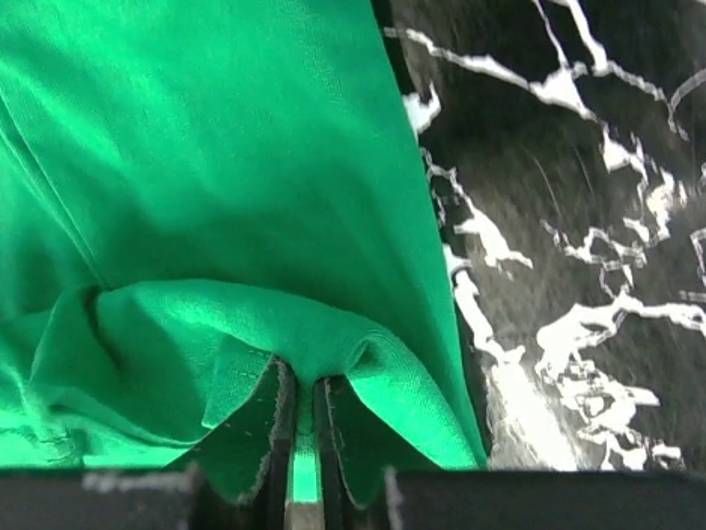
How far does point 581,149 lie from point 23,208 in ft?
0.555

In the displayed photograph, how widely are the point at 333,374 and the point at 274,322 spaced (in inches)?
0.96

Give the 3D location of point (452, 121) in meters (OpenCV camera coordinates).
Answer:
(0.024, -0.035, 0.146)

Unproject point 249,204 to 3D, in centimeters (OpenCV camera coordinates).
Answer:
(-2.9, -1.7, 16.4)

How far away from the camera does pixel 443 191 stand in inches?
6.20

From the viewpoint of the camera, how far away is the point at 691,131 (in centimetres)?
13.4

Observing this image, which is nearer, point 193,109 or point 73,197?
point 193,109

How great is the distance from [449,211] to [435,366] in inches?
1.88

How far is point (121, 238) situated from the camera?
17.9 cm

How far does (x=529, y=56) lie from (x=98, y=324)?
0.469 ft

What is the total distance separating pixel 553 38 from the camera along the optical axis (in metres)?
0.130

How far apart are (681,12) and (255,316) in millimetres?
113

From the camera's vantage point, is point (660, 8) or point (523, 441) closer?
point (660, 8)

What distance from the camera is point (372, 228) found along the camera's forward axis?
160mm

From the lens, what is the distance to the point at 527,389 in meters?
0.191

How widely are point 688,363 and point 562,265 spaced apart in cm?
4.8

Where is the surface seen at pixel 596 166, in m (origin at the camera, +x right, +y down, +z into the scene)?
(0.057, -0.023, 0.144)

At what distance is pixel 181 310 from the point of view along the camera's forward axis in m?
0.166

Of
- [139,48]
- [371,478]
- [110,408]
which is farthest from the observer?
[110,408]

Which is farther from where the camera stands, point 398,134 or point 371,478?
point 398,134

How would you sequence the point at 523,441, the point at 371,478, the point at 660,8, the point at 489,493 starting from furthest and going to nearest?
the point at 523,441
the point at 660,8
the point at 371,478
the point at 489,493

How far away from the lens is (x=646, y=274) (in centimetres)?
15.7

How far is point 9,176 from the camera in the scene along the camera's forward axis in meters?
0.182
